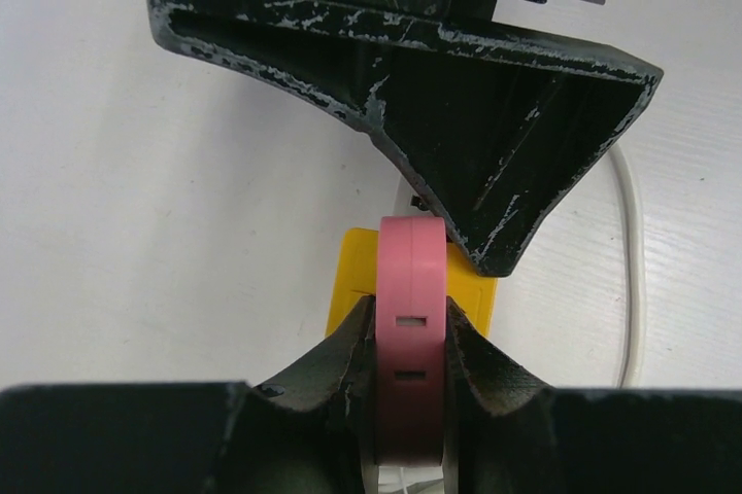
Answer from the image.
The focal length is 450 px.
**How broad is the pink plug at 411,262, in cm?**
approx. 1.7 cm

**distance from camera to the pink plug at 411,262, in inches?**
approx. 4.4 in

